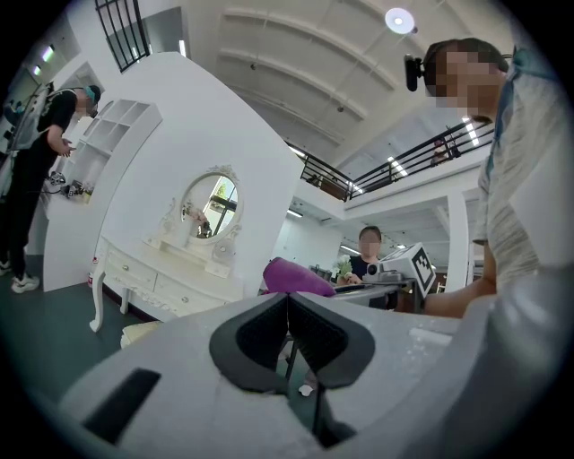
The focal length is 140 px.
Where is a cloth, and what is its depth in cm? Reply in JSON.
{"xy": [283, 276], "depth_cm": 14.3}
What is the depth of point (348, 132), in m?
4.30
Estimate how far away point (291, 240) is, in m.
4.06
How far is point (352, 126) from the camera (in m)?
4.02
